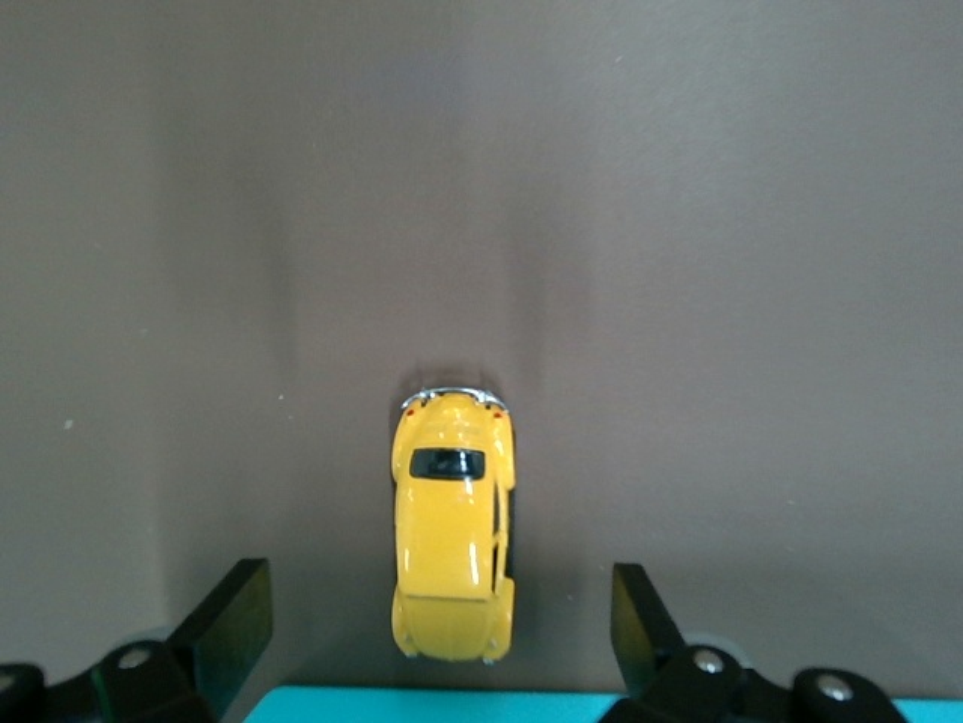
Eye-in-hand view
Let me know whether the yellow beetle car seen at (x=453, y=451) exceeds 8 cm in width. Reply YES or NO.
NO
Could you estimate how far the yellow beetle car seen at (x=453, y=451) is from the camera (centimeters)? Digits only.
19.6
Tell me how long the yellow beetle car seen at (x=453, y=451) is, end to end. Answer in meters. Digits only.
0.095
